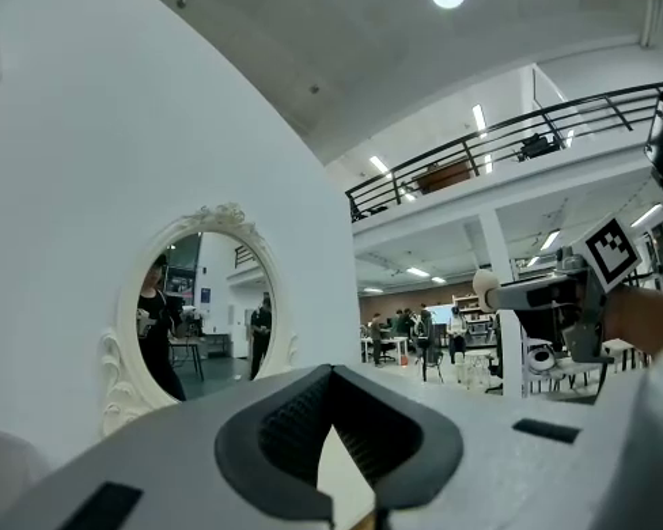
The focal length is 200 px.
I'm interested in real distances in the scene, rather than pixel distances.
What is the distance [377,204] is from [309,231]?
117.32 inches

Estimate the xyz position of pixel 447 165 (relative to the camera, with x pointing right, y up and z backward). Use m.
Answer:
(1.827, 1.571, -2.810)

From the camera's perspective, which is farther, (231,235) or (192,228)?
(231,235)

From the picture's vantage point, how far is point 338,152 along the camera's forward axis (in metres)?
4.446

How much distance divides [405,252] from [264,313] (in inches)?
157.67

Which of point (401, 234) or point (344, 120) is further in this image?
point (344, 120)

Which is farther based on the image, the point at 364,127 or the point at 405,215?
the point at 364,127

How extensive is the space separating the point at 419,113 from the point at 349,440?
5466 mm

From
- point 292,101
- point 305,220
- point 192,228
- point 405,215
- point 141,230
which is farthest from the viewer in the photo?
point 292,101

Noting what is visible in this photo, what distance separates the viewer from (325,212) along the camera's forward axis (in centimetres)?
115.8

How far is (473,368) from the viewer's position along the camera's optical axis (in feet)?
11.068

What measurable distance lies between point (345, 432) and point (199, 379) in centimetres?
63.7

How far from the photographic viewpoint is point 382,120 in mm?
3578

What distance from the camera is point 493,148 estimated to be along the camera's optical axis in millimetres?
2738

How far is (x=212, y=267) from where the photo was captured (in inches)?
24.63

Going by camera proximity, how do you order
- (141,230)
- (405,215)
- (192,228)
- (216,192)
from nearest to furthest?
(141,230), (192,228), (216,192), (405,215)

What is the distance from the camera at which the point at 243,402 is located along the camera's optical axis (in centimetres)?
6.6

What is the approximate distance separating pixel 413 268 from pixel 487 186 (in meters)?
2.977

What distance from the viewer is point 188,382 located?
47.8 centimetres

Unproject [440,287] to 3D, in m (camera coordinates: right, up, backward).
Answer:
(3.468, -0.705, -6.067)

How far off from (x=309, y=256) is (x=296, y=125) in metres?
4.905

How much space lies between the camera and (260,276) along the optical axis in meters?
0.767

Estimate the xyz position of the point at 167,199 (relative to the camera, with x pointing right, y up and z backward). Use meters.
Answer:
(-0.496, 0.203, -0.508)
